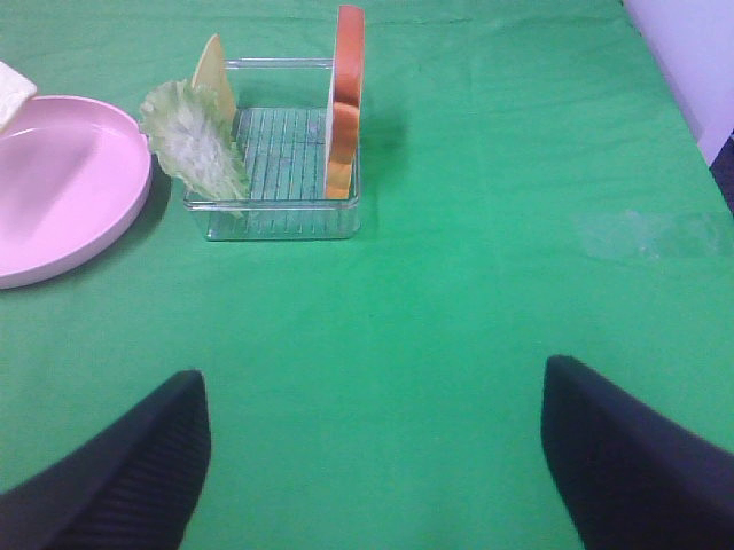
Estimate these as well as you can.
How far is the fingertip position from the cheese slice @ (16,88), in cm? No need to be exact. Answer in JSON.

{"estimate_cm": 42}

